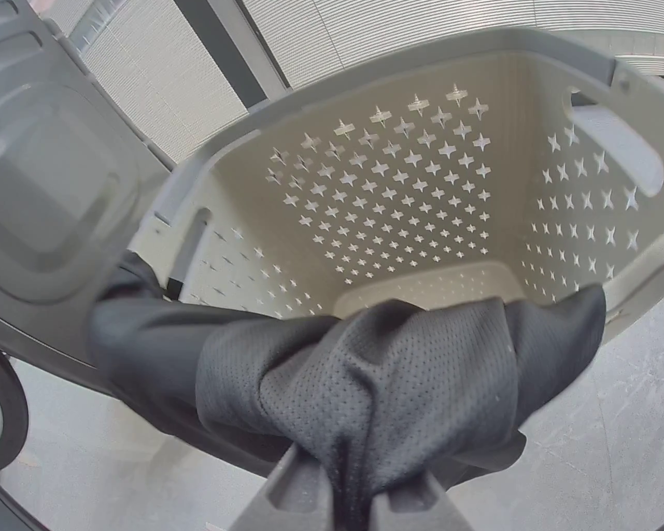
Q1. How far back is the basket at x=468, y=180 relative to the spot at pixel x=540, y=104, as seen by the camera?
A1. 11.2 cm

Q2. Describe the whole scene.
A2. A gripper holds a dark grey garment with a perforated texture in front of an open beige laundry basket. The basket has star-shaped holes, handle openings and a grey rim, and its lid appears to be open on the left. Behind it are pale ribbed surfaces and a dark frame, and the floor is light grey.

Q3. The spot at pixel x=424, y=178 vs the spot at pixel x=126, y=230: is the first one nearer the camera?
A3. Yep

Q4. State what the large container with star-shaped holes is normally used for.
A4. Holding laundry

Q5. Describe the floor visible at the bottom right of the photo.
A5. Light grey, smooth, tile-like floor

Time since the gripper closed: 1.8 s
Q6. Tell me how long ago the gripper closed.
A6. 1.8 s

